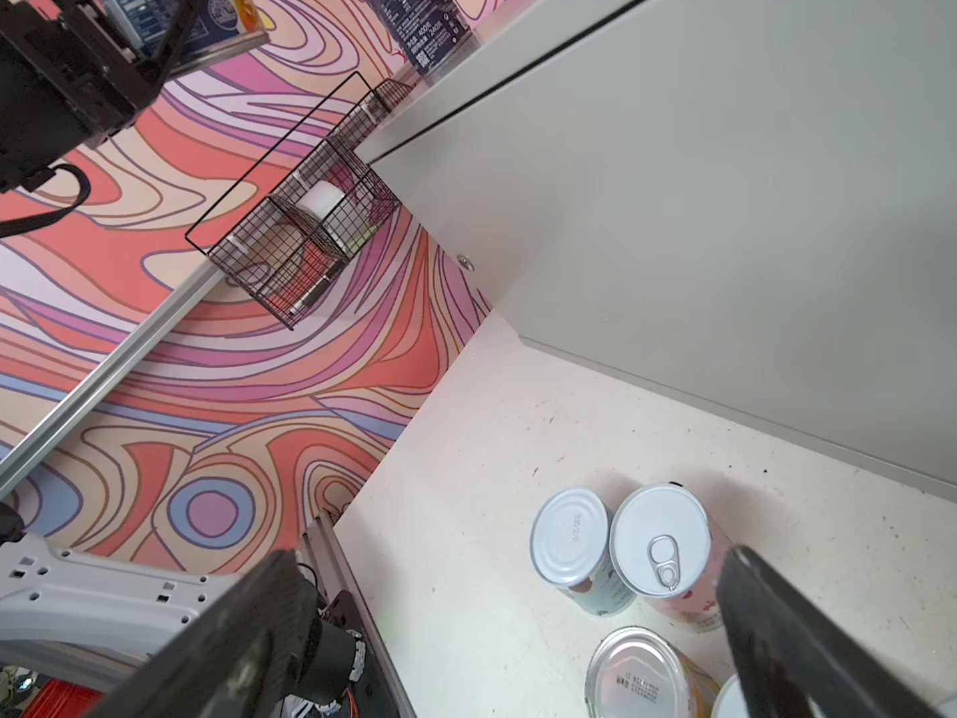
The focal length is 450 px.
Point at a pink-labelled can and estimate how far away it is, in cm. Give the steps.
Location: (670, 544)
Edge pixels: (645, 598), (708, 517)
Span in pixels = √((708 − 645)² + (598 − 517)²) = 103 px
Real span ≈ 6.6 cm
Distance = focal length × real span / span in pixels = 450 × 6.6 / 103 = 28.8 cm
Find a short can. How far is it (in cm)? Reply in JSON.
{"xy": [572, 522], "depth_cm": 37.0}
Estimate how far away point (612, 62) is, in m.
0.20
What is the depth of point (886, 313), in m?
0.21
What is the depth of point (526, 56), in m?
0.23
